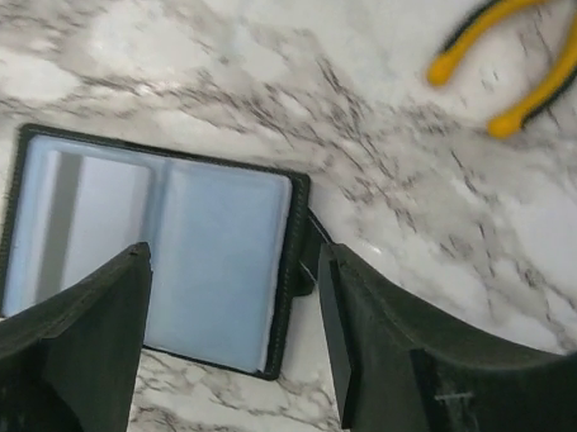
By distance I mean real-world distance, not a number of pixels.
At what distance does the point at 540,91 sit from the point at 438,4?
0.213 ft

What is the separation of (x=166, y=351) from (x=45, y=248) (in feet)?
0.27

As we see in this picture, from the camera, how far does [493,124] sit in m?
0.23

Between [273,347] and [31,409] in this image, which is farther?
[273,347]

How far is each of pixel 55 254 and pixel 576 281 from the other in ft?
0.85

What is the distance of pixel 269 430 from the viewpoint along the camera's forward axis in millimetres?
259

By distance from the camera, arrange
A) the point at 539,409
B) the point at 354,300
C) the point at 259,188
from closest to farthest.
the point at 539,409
the point at 354,300
the point at 259,188

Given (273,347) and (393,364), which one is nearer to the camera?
(393,364)

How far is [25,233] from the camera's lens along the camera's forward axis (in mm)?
248

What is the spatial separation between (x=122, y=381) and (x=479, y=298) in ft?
0.62

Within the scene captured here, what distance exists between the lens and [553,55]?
244 millimetres

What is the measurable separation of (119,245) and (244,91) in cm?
10.0

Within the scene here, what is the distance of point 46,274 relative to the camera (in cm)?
24.7

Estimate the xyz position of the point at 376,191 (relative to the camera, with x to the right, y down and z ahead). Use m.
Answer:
(0.043, -0.012, 0.251)

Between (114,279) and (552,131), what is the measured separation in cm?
22.1

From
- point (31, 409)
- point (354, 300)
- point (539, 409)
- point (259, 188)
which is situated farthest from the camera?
point (259, 188)

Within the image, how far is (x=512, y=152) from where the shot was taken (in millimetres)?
247

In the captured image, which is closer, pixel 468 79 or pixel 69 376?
pixel 69 376

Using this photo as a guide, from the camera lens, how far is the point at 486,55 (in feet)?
0.81

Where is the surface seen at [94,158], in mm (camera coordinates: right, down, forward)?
(-98, -29, 244)

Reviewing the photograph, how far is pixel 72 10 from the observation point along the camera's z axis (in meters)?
0.25

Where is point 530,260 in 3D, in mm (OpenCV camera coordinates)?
(117, 21, 249)

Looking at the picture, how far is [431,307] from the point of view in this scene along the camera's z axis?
9.9 centimetres
